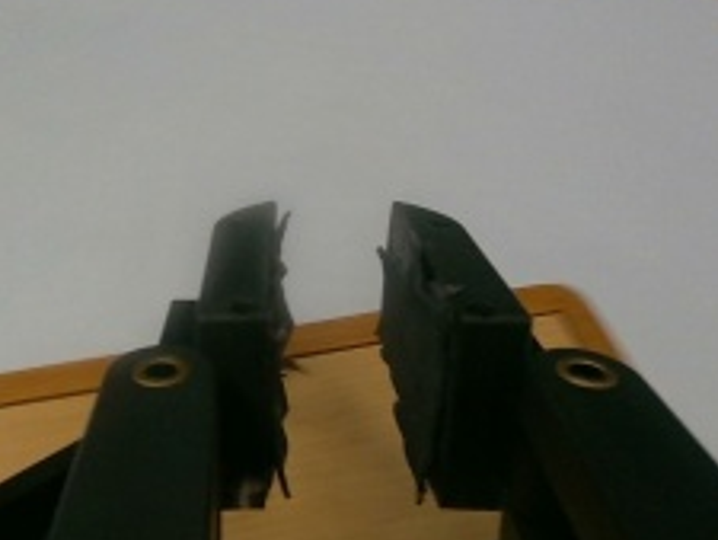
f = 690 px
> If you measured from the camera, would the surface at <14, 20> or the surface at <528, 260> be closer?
the surface at <528, 260>
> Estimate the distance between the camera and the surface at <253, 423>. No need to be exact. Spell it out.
eight centimetres
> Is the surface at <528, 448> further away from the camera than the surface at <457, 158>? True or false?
false
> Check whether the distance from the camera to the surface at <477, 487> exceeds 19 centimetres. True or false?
false
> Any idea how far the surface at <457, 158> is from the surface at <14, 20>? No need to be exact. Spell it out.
twenty-two centimetres
